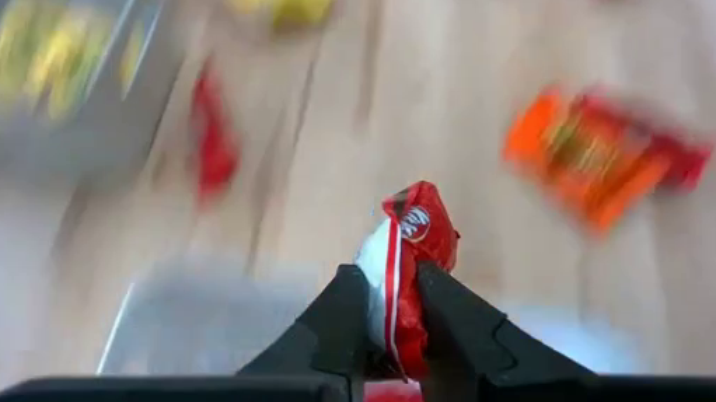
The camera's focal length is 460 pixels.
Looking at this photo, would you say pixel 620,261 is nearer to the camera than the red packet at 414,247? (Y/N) N
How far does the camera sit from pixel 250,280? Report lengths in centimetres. Estimated at 25.5 cm.
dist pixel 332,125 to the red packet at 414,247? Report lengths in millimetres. Just about 207 mm.
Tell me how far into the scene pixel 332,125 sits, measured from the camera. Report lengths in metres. I'd say 0.301 m.
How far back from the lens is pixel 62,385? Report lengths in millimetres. I'd estimate 34 mm.
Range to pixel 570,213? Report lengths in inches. Approximately 11.0 in.
